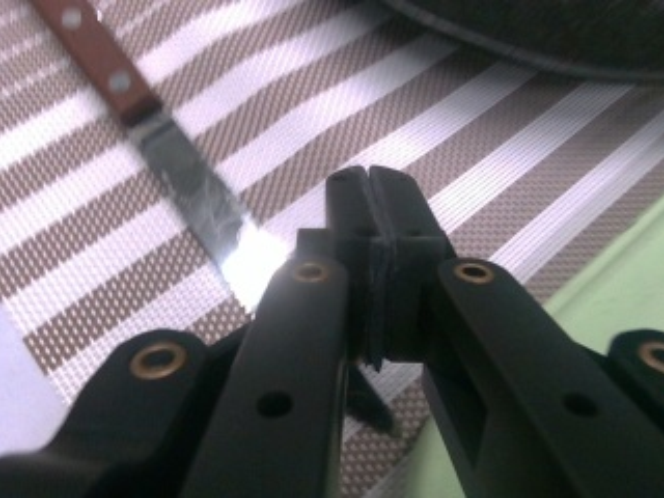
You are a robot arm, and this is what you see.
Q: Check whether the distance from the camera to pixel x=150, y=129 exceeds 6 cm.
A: Yep.
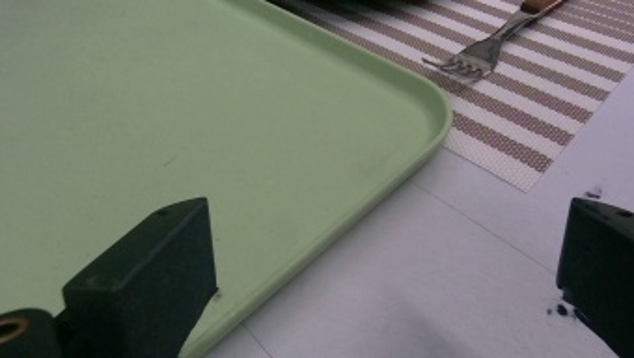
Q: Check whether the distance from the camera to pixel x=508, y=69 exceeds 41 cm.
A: Nope.
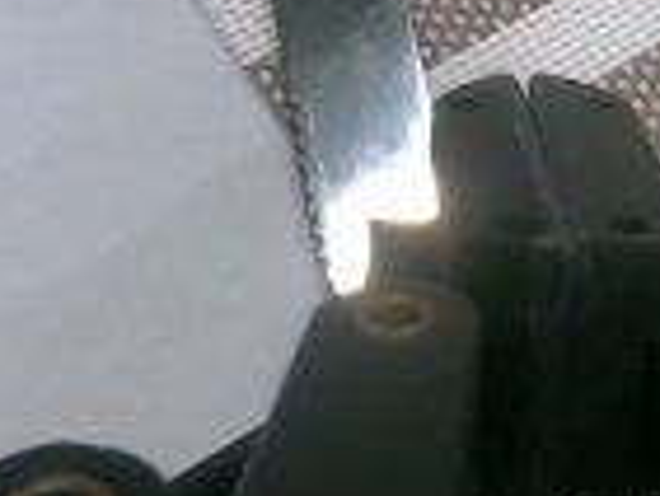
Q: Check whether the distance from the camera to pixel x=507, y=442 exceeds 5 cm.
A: Yep.
